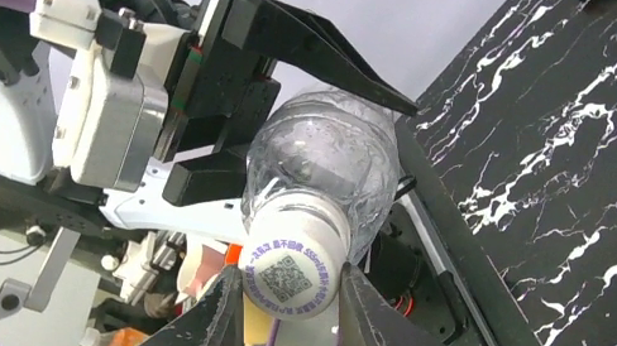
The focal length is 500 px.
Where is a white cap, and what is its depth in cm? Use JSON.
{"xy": [299, 243], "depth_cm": 13.4}
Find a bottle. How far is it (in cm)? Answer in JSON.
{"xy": [324, 155], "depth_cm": 17.2}
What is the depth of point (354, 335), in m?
0.092
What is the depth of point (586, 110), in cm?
43.8
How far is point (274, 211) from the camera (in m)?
0.146
